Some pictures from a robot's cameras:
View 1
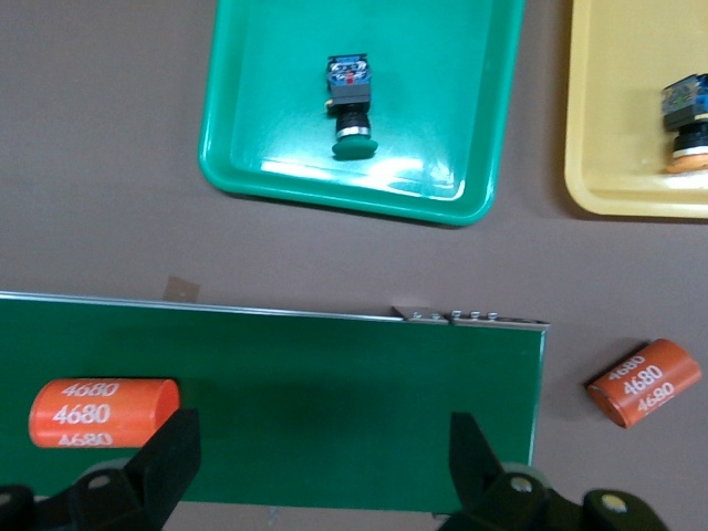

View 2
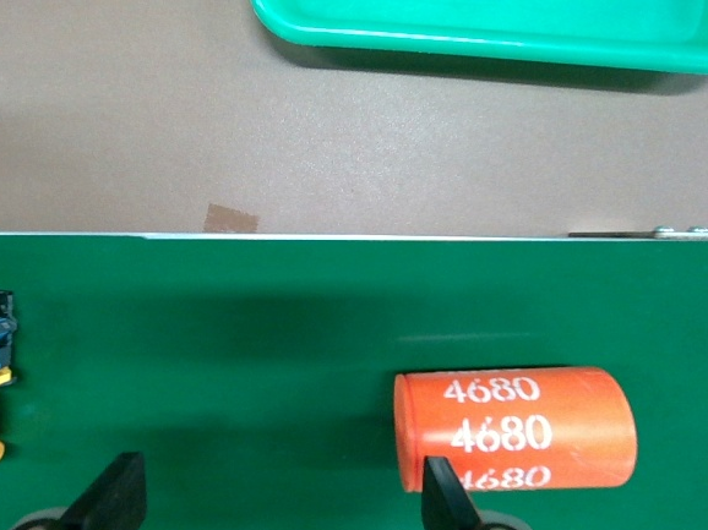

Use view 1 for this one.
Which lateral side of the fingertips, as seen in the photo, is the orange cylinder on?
left
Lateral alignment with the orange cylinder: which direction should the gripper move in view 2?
right
